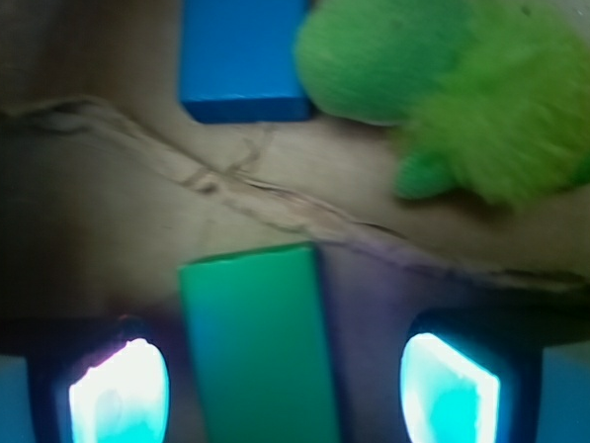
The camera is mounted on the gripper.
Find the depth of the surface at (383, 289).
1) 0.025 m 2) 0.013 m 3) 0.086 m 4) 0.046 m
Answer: 3
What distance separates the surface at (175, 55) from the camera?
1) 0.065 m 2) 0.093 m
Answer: 2
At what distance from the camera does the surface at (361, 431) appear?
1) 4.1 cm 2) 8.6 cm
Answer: 2
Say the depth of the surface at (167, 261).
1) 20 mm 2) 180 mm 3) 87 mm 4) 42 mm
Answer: 3
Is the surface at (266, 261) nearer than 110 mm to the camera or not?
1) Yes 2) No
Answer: 1
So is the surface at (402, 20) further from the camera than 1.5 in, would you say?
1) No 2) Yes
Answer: 2
